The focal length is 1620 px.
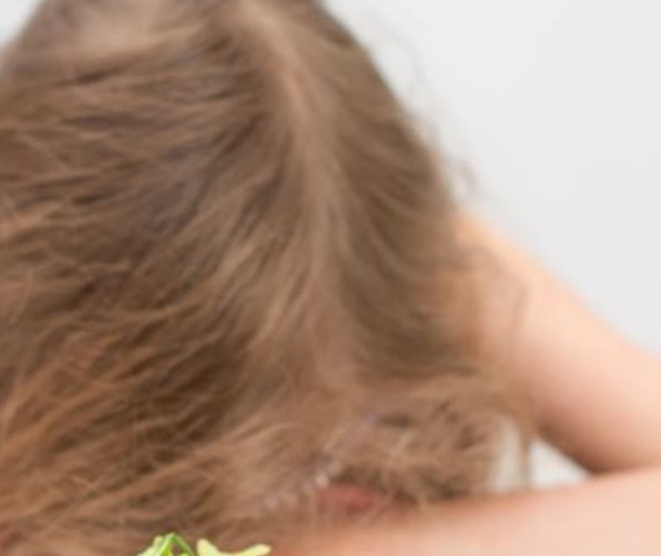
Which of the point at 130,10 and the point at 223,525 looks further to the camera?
the point at 130,10

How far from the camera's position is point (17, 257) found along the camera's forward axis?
1.19 m

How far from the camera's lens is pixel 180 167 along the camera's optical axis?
3.81 feet

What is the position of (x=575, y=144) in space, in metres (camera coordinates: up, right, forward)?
(0.24, 0.45, 3.06)

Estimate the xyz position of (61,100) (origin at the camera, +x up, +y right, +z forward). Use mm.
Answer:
(134, -203, 1222)

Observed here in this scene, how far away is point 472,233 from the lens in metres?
1.49

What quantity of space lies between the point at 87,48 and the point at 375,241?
0.27 metres

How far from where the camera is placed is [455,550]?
109 centimetres

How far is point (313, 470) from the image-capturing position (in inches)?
43.0

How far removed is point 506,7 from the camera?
3.04 meters

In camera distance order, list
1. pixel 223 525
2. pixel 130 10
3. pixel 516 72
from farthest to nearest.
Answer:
pixel 516 72 → pixel 130 10 → pixel 223 525

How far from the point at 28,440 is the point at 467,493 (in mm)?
322

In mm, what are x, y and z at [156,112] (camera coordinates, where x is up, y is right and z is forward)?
(120, -127, 1179)

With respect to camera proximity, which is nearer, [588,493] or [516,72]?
[588,493]

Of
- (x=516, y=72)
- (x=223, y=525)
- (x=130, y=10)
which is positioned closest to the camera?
(x=223, y=525)

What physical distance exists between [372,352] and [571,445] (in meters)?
0.34

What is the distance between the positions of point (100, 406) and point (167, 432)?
2.0 inches

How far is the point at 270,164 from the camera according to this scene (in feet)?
3.85

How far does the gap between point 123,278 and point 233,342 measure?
92 mm

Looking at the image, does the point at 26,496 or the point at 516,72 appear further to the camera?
the point at 516,72

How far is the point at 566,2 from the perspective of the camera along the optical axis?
303 cm

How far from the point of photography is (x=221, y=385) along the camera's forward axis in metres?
1.12

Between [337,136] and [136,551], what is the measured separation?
377 millimetres
